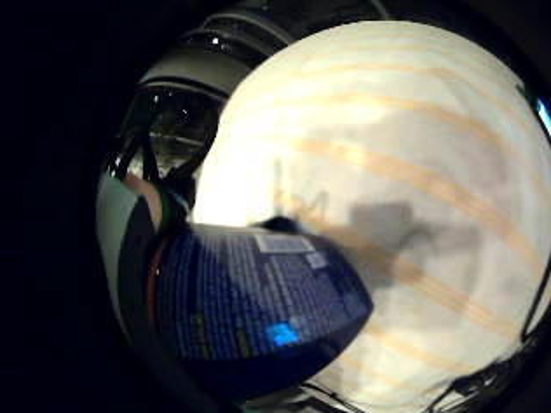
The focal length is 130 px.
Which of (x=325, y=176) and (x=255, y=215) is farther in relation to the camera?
(x=255, y=215)

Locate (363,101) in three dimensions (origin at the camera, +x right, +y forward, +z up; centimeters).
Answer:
(6.8, 7.6, 9.3)

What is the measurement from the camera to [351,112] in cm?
8.5

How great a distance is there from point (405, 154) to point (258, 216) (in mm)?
164

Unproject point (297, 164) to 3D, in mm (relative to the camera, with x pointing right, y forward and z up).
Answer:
(20, 127, 42)

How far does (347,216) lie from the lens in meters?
0.088

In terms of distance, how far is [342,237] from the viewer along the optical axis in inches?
3.54

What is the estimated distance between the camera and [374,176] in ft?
0.242

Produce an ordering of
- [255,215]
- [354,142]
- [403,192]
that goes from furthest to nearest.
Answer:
[255,215] → [354,142] → [403,192]

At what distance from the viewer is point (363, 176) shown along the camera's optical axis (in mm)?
80

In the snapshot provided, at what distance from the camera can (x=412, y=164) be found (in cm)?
5.3

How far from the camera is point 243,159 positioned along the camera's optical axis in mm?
215

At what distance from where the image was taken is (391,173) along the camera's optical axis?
0.064 metres

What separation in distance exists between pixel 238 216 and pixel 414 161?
22.7 cm

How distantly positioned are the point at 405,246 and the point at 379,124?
3.62 inches

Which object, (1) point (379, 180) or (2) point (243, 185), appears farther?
(2) point (243, 185)

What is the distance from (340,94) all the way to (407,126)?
71 mm

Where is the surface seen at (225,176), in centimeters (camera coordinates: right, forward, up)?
(-10.4, 26.9, 6.1)

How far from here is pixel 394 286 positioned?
5.6cm

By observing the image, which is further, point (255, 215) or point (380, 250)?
point (255, 215)

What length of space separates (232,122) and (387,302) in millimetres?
409

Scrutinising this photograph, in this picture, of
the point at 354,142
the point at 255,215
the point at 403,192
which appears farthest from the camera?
the point at 255,215

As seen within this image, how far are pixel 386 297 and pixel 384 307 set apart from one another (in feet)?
0.033
